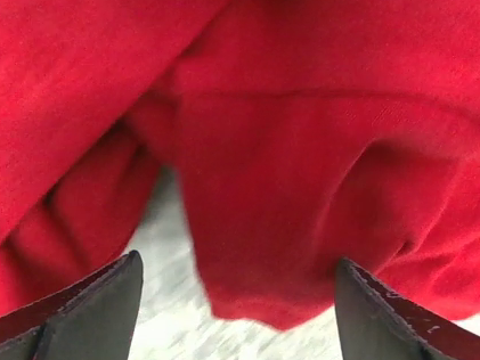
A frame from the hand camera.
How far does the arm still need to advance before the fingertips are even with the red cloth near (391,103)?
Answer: 0.015 meters
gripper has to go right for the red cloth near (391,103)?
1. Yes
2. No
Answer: 1. Yes
